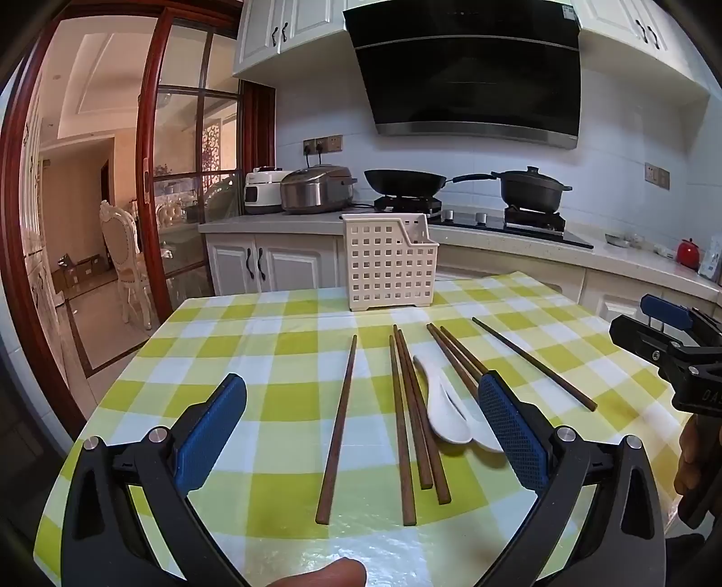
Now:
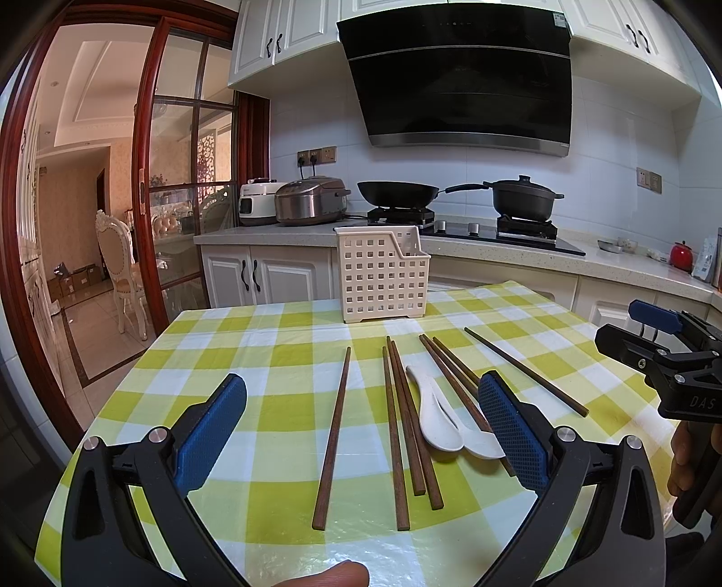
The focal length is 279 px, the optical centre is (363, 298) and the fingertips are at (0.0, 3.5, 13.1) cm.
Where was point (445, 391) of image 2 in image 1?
[453, 381]
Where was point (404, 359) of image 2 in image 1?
[411, 348]
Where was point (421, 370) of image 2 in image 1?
[428, 360]
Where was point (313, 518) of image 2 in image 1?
[316, 512]
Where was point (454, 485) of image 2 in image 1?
[461, 479]
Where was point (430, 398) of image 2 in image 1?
[438, 389]
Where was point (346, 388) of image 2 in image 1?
[351, 378]
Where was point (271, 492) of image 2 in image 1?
[274, 485]
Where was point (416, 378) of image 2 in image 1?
[423, 367]
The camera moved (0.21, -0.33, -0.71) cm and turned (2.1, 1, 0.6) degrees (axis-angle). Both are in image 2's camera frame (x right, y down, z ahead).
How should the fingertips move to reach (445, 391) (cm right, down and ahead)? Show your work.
In image 1: (453, 381)
Lens distortion: small
Without the rotation = (453, 381) rotated by (-2.1, -1, -0.6) degrees = (450, 391)
Disparity in x = 450 − 445 = 5 px, too small to triangulate
Depth ≈ 28.1 cm
Right of the camera ≈ 8.9 cm
Down from the camera ≈ 10.1 cm
Offset = (right, down, depth) − fingertips = (8.9, 10.1, 28.1) − (0.0, 3.5, 13.1) = (8.9, 6.6, 15.0) cm
Would closing now pinch that exact spot? no
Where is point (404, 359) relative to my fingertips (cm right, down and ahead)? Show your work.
In image 1: (411, 348)
Lens distortion: small
Without the rotation = (411, 348) rotated by (-2.1, -1, -0.6) degrees = (407, 358)
Disparity in x = 407 − 404 = 3 px, too small to triangulate
Depth ≈ 34.8 cm
Right of the camera ≈ 5.3 cm
Down from the camera ≈ 7.8 cm
Offset = (right, down, depth) − fingertips = (5.3, 7.8, 34.8) − (0.0, 3.5, 13.1) = (5.3, 4.3, 21.7) cm
Would closing now pinch that exact spot? no
